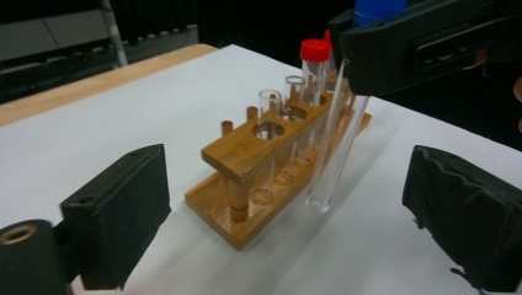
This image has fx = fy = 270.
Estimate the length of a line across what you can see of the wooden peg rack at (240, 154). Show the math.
Real span ≈ 14.8 cm
Edge pixels: (201, 216), (326, 92)
Span in pixels = √((326 - 201)² + (216 - 92)²) = 176 px
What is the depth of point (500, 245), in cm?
6.0
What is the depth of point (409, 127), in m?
0.353
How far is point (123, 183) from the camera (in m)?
0.071
